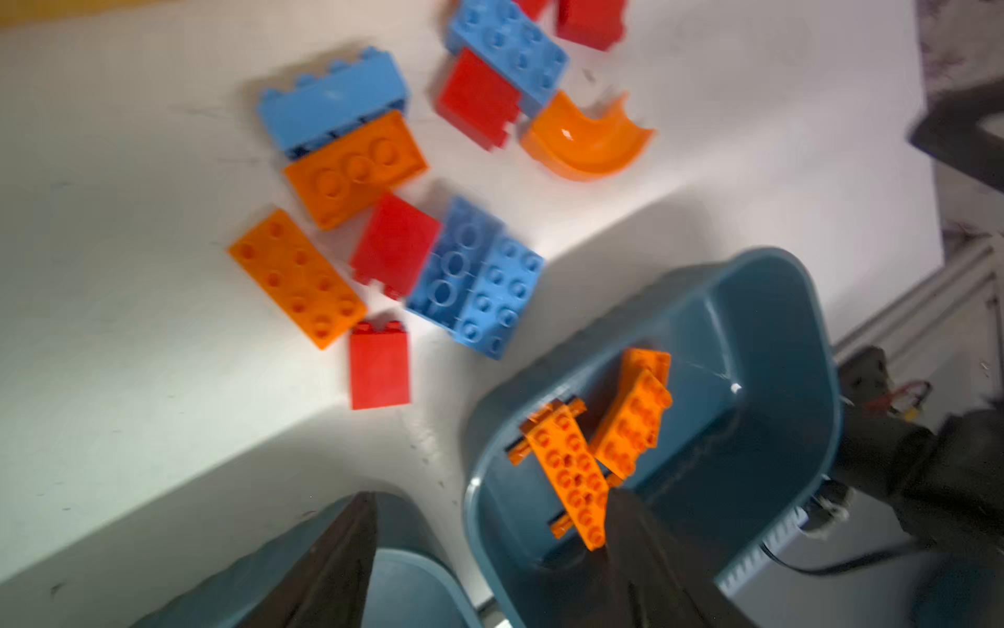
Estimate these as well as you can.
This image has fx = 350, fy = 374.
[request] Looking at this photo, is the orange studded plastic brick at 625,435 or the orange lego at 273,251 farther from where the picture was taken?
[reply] I'd go with the orange studded plastic brick.
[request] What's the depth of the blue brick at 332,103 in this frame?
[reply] Looks like 159 mm.
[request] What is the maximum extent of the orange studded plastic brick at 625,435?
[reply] Roughly 63 mm.
